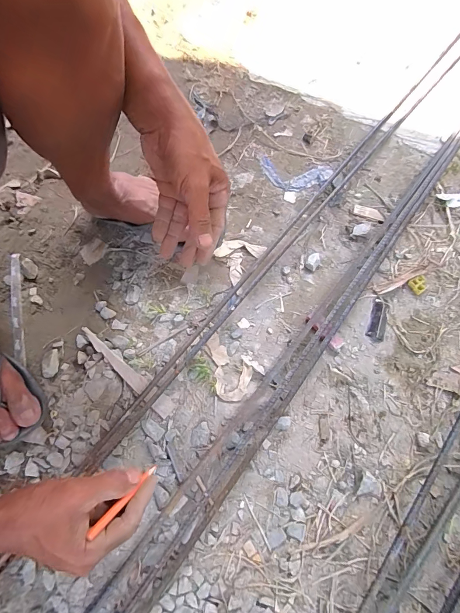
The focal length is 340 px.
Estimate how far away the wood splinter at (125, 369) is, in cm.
50.6
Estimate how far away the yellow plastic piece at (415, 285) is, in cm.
56.2
